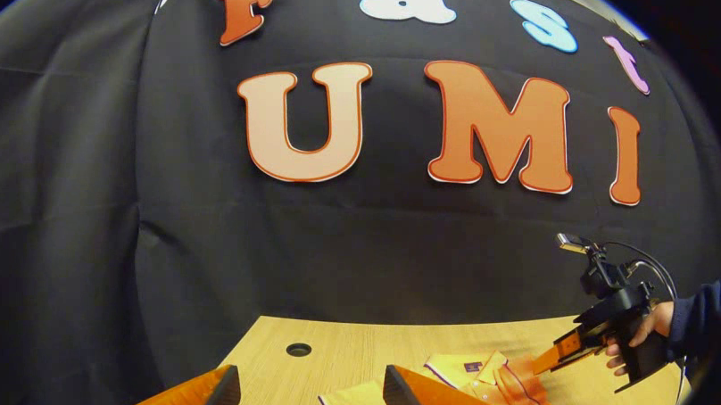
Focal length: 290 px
Find the depth of point 534,151.
58.7 centimetres

In this photo, does point 427,88 lie less than 80 centimetres from the point the shot was taken from?
yep

I'm trying to figure out how much farther back point 169,290 is than point 275,374. Any idea?
16.7 centimetres

Tell me the distance from the camera to point 94,397.
30.7 centimetres

